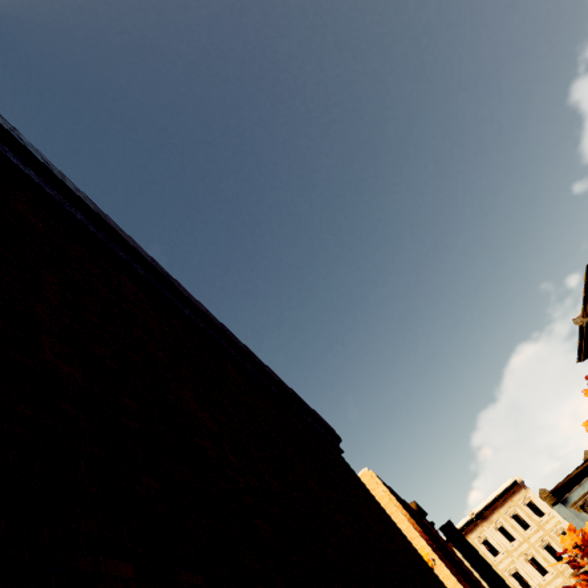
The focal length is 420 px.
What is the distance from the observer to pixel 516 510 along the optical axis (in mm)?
35895

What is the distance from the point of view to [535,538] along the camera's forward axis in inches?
1341

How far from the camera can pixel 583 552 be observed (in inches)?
1182

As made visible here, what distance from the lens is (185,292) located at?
684cm

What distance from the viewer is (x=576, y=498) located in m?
34.4

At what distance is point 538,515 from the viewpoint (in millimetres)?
35069

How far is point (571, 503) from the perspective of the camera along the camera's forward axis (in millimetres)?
34326

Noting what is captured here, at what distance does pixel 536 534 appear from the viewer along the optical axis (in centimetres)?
3420

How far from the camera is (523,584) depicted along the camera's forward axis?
32557mm
